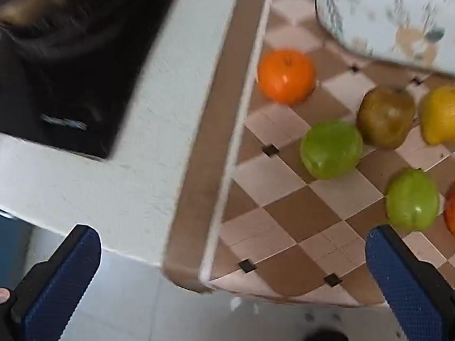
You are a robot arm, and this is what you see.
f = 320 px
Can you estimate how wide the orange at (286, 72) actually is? Best guess: 0.060 meters.
